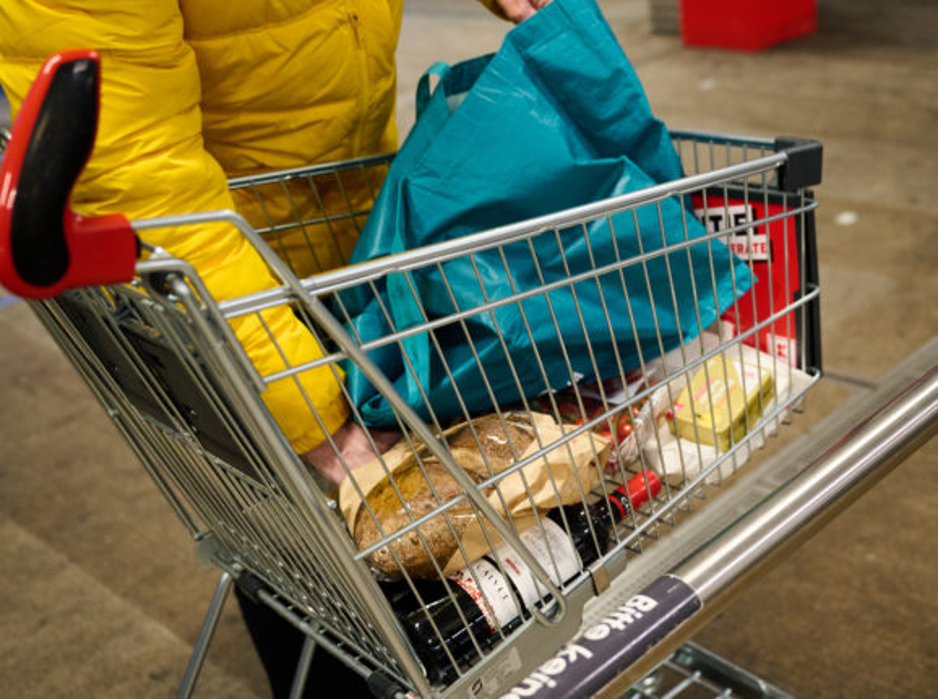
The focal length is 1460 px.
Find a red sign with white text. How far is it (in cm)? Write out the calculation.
Position in the image: (763, 263)
Edges: (739, 198), (791, 362)
Size in pixels = sqrt((791 - 739)**2 + (362 - 198)**2) = 172 px
Physical size ~ 19.4 cm
Depth = focal length * physical size / size in pixels = 1460 * 19.4 / 172 = 164.7 cm
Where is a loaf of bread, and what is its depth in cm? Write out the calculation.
Position in the image: (434, 493)
Edges: (370, 563), (518, 414)
Size in pixels = sqrt((518 - 370)**2 + (563 - 414)**2) = 210 px
Physical size ~ 20.4 cm
Depth = focal length * physical size / size in pixels = 1460 * 20.4 / 210 = 141.8 cm
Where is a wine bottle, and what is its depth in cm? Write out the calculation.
Position in the image: (499, 592)
Edges: (414, 647), (658, 479)
Size in pixels = sqrt((658 - 414)**2 + (647 - 479)**2) = 296 px
Physical size ~ 28.7 cm
Depth = focal length * physical size / size in pixels = 1460 * 28.7 / 296 = 141.6 cm
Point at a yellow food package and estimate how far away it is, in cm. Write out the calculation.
Position in the image: (722, 401)
Edges: (677, 435), (768, 367)
Size in pixels = sqrt((768 - 677)**2 + (435 - 367)**2) = 114 px
Physical size ~ 12.4 cm
Depth = focal length * physical size / size in pixels = 1460 * 12.4 / 114 = 158.8 cm
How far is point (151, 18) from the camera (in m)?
1.352
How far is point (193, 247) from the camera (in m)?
1.394
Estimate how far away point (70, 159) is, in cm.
102.7
